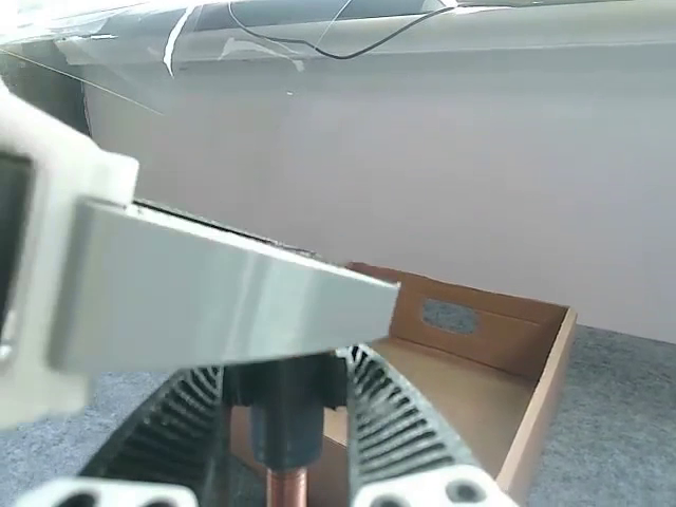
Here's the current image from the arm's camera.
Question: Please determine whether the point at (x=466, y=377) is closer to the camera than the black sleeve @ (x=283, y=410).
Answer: No

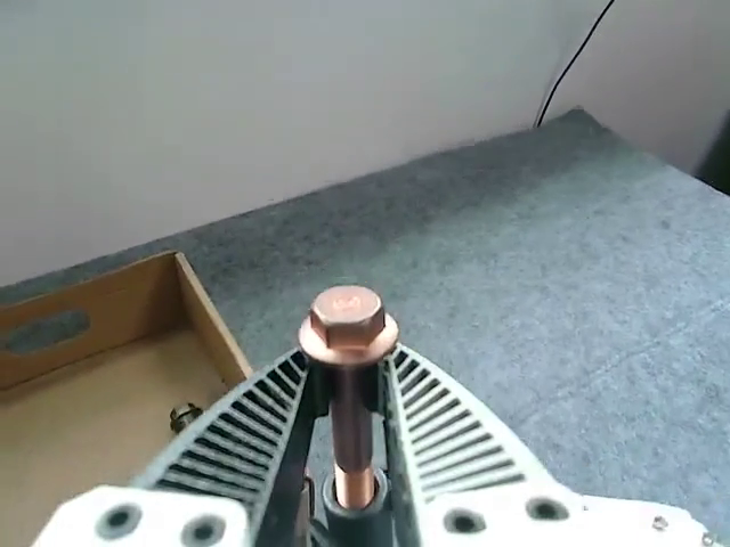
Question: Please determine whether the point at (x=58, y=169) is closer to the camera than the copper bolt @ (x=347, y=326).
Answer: No

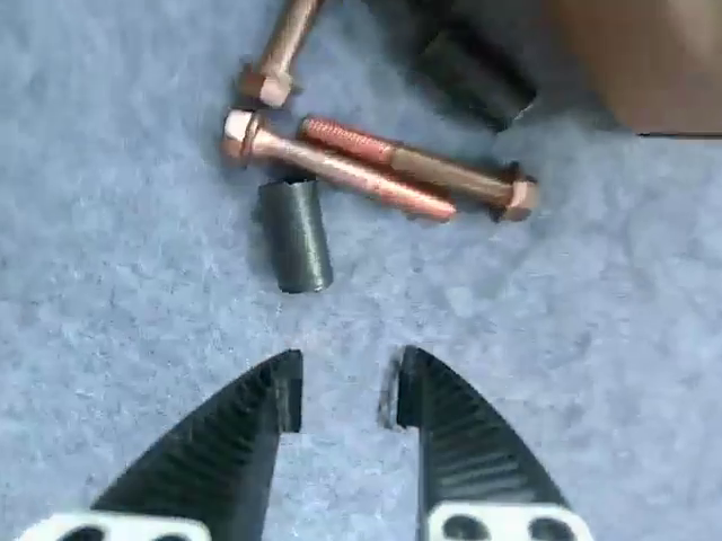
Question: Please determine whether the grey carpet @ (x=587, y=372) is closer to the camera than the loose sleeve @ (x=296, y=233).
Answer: No

